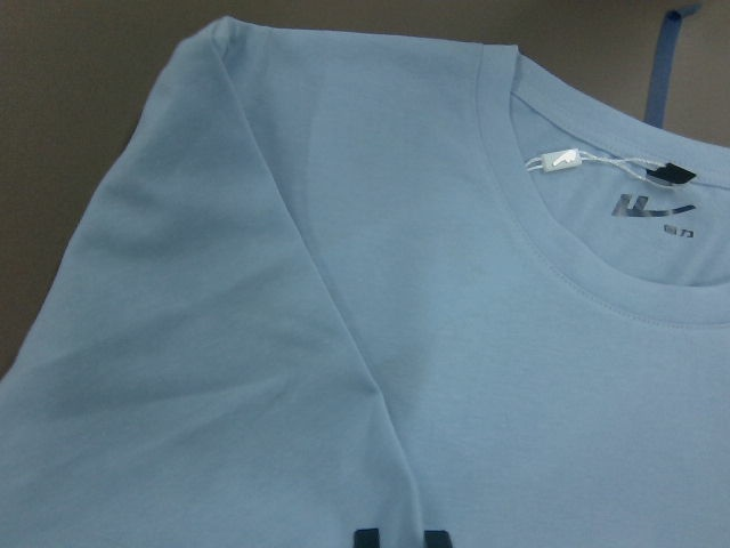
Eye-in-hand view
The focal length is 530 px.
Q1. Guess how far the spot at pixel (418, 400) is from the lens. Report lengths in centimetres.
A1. About 19.9 cm.

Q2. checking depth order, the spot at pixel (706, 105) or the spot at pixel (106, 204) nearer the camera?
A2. The spot at pixel (106, 204).

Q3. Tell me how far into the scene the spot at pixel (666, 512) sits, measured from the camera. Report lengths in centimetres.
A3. About 20.3 cm.

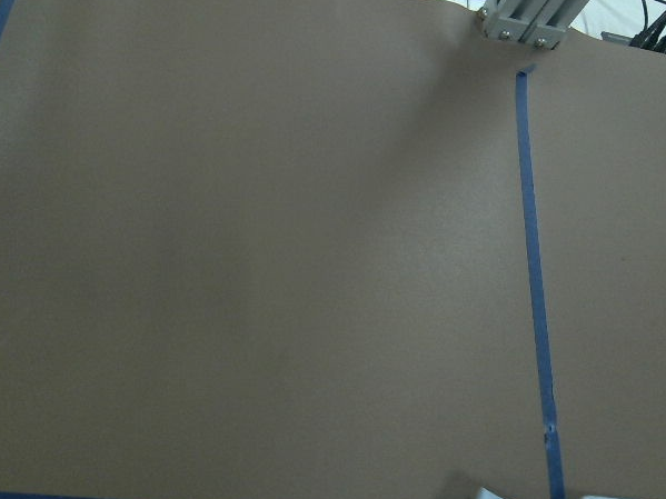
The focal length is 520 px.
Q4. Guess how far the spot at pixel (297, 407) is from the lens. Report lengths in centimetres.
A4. About 30.7 cm.

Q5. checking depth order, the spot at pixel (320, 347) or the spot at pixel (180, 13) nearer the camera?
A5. The spot at pixel (320, 347).

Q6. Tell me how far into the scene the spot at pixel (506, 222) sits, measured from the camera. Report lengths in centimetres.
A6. About 38.1 cm.

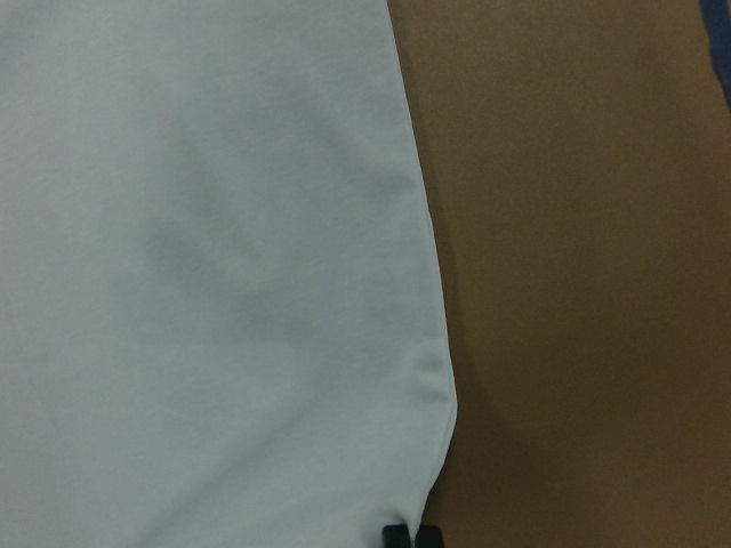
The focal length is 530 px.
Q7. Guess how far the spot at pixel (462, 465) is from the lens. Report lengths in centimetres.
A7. About 20.6 cm.

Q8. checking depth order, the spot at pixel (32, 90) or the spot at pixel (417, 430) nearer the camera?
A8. The spot at pixel (417, 430).

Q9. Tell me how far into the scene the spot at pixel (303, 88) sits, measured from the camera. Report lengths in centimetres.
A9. About 22.4 cm.

